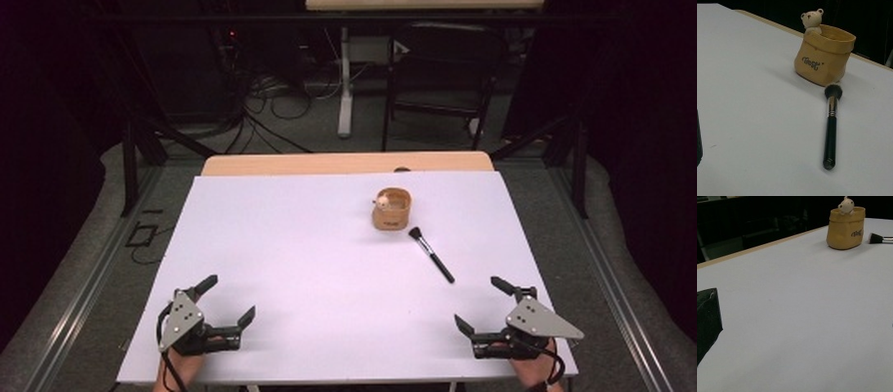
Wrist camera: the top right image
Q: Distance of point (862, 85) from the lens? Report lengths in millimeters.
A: Depth: 371 mm.
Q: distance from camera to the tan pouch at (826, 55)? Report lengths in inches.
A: Roughly 12.3 in.
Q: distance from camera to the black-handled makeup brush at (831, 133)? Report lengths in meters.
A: Somewhere near 0.231 m.
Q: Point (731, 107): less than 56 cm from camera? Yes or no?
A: Yes
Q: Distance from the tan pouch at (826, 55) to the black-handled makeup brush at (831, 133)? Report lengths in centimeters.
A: Close to 13.0 cm.
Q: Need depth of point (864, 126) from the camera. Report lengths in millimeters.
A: 273 mm.
